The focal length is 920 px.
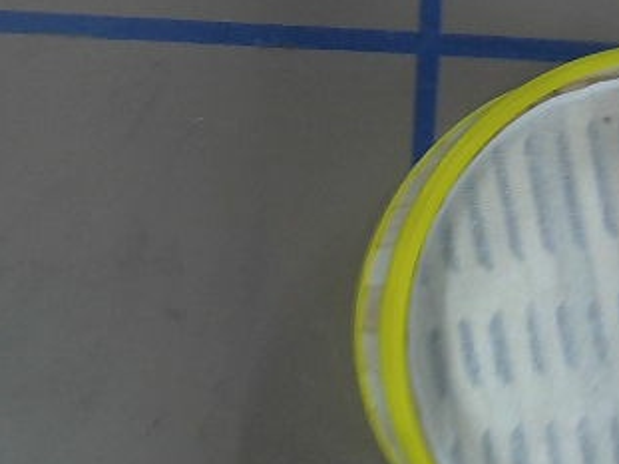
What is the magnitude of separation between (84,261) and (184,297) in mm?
47

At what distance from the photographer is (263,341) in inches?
16.19

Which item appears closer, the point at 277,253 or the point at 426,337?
the point at 426,337

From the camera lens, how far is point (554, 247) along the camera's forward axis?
40.0 centimetres

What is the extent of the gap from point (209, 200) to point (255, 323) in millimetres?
59

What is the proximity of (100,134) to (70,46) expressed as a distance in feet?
0.132

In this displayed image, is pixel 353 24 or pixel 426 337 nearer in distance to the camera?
pixel 426 337

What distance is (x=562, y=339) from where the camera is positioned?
1.307 ft

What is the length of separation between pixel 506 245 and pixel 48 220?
199mm

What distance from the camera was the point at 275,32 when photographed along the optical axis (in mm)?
417

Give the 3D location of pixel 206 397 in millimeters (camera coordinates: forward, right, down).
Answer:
(407, -46, 74)

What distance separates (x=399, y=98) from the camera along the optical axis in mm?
422

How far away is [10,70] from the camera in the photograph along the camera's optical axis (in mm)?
405

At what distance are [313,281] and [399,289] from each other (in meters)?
0.069

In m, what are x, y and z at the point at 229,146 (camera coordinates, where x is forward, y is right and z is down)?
(0.413, -0.036, -0.038)

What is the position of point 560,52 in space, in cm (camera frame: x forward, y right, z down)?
(43.2, 11.2, -8.0)

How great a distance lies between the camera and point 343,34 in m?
0.421

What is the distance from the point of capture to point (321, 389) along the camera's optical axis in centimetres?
41.3

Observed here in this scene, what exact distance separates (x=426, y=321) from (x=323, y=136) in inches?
3.76

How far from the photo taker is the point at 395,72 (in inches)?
16.64
